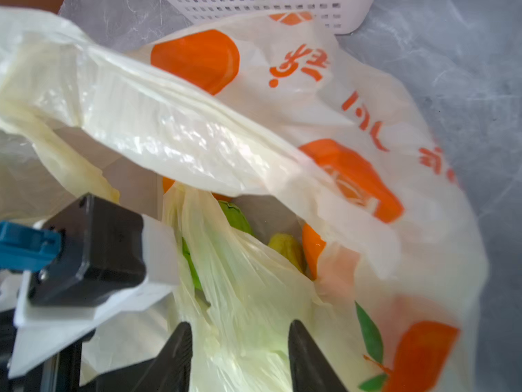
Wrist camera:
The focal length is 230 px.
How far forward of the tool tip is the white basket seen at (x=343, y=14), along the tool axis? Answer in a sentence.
Depth-wise, along the approach, the white basket lies in front of the fingers by 186 millimetres.

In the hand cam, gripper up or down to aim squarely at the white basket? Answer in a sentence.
In the wrist camera frame, the gripper points at the white basket by going up.

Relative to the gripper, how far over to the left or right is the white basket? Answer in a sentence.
Relative to the jaws, the side-to-side position of the white basket is 93 millimetres to the right.

